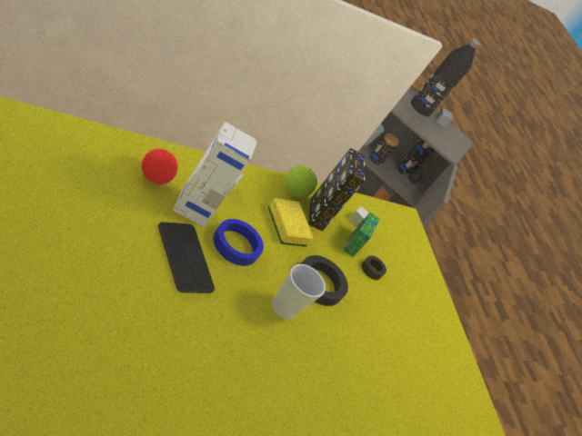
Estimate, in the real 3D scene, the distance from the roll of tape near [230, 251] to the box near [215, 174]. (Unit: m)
0.15 m

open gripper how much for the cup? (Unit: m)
0.06 m

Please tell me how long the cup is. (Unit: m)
0.11 m

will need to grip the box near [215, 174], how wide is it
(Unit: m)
0.07 m

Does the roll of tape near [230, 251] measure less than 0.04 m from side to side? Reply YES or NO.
NO

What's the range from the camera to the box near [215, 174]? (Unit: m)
1.43 m

